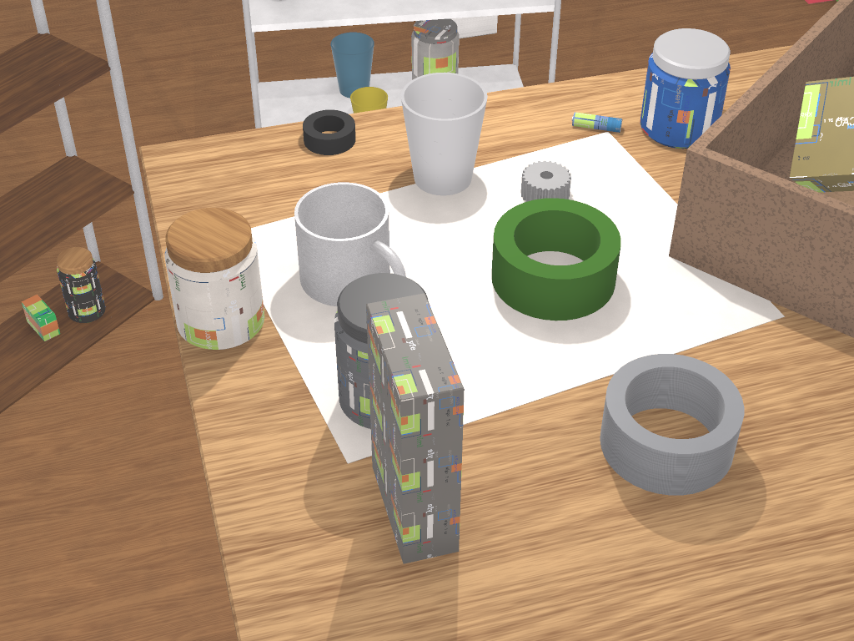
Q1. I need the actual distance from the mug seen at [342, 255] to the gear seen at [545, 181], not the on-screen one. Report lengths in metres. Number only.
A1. 0.24

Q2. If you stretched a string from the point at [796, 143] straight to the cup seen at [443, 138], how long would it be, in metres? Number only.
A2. 0.32

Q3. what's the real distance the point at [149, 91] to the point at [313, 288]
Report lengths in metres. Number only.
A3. 2.08

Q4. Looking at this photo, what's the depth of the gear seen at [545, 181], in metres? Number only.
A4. 1.23

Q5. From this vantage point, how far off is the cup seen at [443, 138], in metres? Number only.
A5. 1.19

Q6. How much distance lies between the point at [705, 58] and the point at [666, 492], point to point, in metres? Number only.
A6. 0.48

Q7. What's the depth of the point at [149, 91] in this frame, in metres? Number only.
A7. 3.07

